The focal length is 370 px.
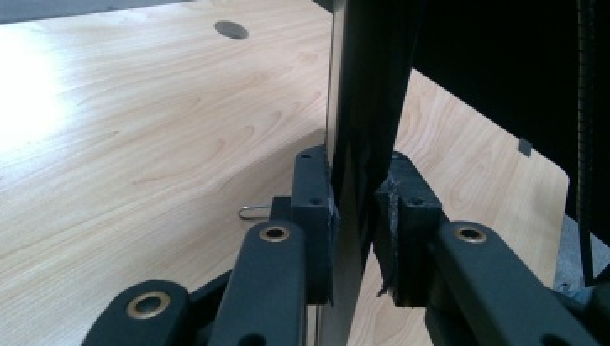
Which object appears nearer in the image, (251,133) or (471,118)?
(251,133)

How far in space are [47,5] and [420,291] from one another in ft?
6.335

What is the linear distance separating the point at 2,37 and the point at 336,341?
0.432 m

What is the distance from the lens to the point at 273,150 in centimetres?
38.1

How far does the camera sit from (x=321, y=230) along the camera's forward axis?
0.081 m

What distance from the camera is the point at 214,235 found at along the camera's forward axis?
0.957ft

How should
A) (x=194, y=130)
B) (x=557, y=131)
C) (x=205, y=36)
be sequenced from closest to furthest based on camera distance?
(x=194, y=130) → (x=205, y=36) → (x=557, y=131)

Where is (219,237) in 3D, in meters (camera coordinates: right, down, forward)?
(-0.068, 0.052, 0.292)

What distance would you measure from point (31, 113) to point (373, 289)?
328 mm

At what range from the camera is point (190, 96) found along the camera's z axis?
1.303ft

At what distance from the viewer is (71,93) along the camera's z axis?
0.344m

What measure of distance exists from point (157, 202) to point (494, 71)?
32.27 inches

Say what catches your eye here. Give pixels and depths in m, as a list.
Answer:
- thin board (360, 98): 0.076 m

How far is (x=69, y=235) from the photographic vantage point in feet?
0.837

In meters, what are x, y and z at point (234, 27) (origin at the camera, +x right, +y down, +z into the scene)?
(-0.102, -0.212, 0.532)

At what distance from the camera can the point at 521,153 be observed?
22.11 inches

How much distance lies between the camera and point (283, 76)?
48.5 centimetres

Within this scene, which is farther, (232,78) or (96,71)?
(232,78)
